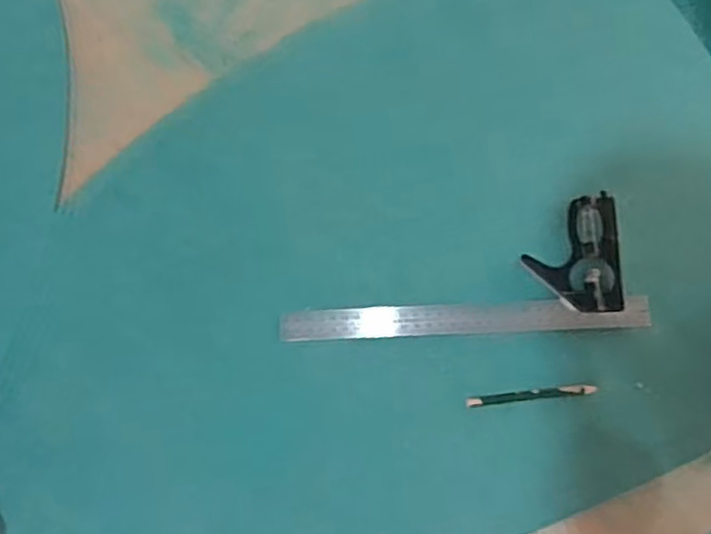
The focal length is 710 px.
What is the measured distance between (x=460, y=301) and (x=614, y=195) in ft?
0.520

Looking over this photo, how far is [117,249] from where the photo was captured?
629 mm

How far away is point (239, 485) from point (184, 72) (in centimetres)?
38.1

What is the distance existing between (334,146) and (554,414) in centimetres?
29.2

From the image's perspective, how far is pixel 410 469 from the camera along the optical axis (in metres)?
0.560

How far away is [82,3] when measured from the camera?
0.714m

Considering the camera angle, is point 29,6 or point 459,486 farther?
point 29,6

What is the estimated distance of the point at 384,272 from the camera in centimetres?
59.9

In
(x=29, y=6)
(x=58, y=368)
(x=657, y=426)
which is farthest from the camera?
(x=29, y=6)

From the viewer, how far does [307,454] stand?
0.573 meters

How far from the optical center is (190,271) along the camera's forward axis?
0.613m

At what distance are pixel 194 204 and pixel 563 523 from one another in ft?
1.336

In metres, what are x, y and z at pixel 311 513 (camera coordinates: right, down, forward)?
(-0.035, 0.198, 0.561)

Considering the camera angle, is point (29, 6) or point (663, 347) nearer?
point (663, 347)

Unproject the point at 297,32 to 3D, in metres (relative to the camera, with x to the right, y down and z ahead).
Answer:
(-0.052, -0.215, 0.675)

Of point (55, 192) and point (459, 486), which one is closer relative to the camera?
point (459, 486)

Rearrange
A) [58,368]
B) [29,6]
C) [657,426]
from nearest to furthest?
[657,426], [58,368], [29,6]

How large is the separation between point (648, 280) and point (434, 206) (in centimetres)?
18.9

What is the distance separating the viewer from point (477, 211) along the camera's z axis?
60.0cm

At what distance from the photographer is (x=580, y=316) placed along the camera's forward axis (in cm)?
56.6

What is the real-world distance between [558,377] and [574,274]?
0.088m

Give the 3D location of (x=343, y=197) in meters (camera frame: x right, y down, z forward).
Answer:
(-0.009, -0.058, 0.610)

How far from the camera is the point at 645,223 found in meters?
0.582
